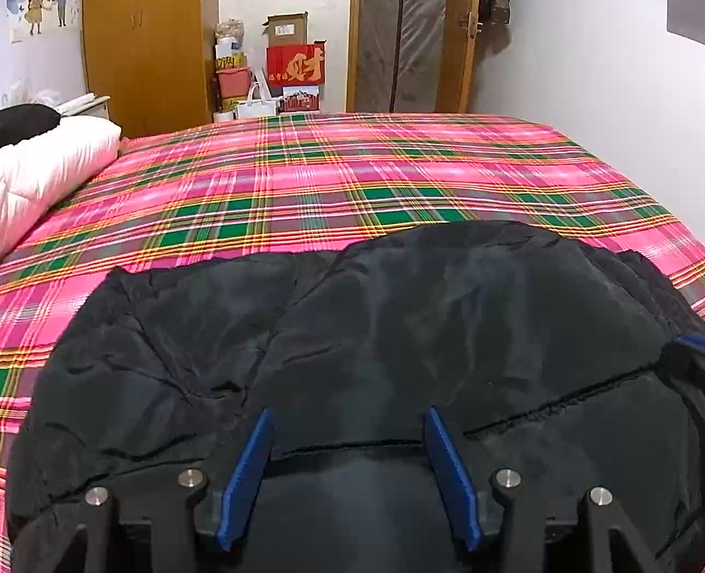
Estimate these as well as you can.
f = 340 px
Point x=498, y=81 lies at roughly 193.2 cm from the camera.
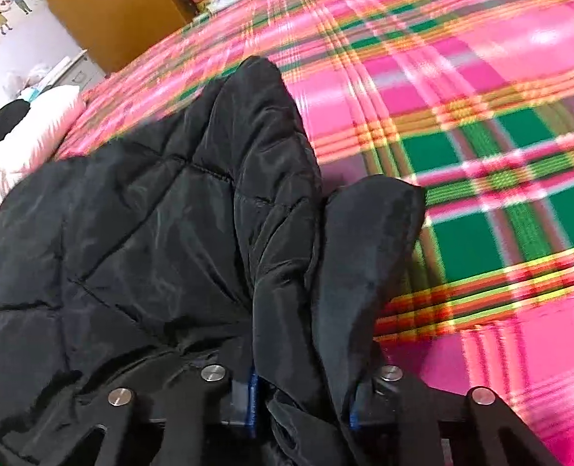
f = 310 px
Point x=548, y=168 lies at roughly 14.1 cm from the camera.
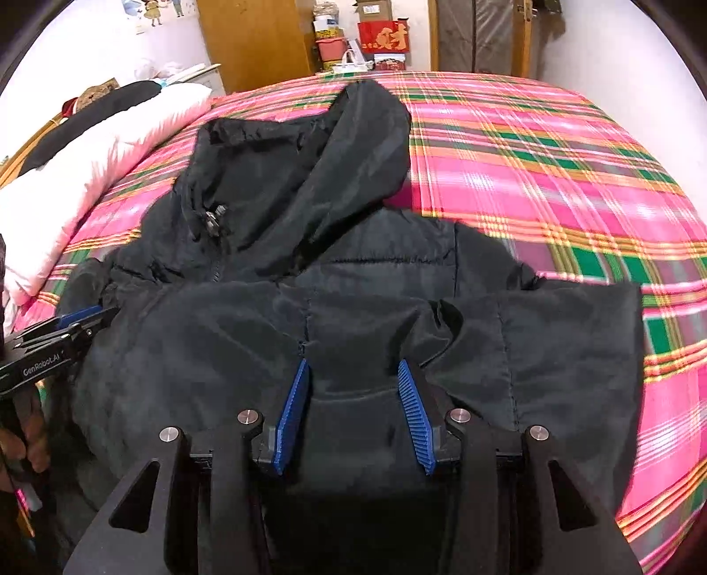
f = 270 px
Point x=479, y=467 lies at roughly 5.1 cm from the camera.
